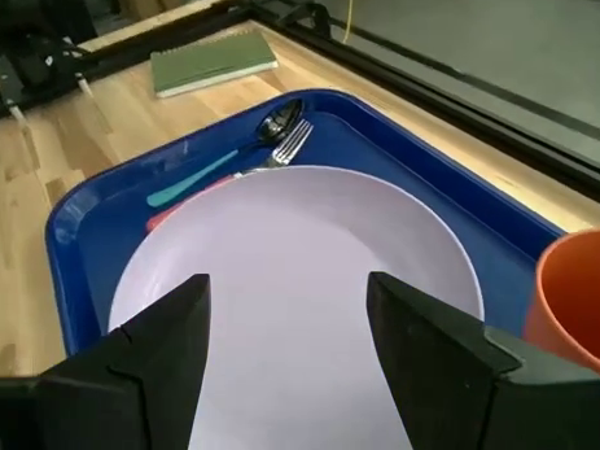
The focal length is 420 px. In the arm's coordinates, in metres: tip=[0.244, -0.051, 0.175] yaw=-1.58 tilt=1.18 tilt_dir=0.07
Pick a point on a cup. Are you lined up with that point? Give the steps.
Cup: pixel (596, 301)
Spot straight below the gripper: below the image
Offset right in the image ≈ 0.147 m
Offset up in the image ≈ 0.063 m
Image right, in the arm's axes = (cos(yaw), sin(yaw)) = (cos(-1.58), sin(-1.58)) = (-0.009, -1.000)
Image up, in the arm's axes = (-sin(yaw), cos(yaw)) = (1.000, -0.009)
Move = offset right × image right + offset up × image up = 0.147 × (-0.009, -1.000) + 0.063 × (1.000, -0.009) = (0.062, -0.148) m
New position = tip + move = (0.244, -0.051) + (0.062, -0.148) = (0.306, -0.199) m
Distance to move = √(0.062² + (-0.148)²) = 0.160 m
Lined up (within 0.02 m)? 0.160 ≥ 0.02, so no
